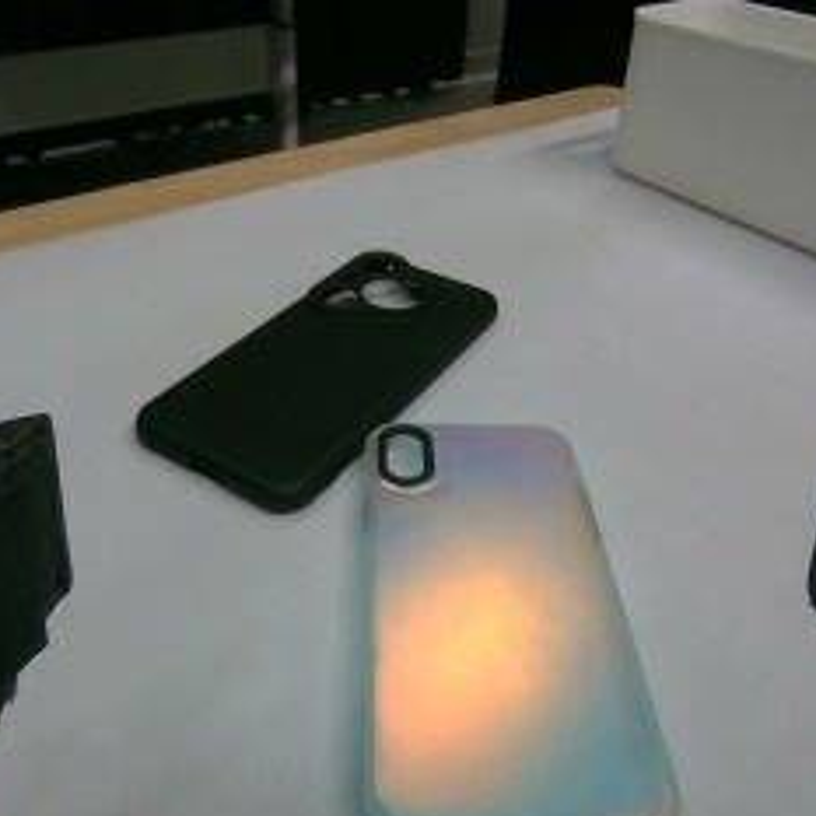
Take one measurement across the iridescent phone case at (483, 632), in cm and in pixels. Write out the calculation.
Real size ≈ 7.6 cm
Edges: (362, 632), (628, 632)
Size in the image = 628 − 362 = 266 px
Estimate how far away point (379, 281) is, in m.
0.362
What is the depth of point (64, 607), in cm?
22.1
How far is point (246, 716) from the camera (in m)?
0.198
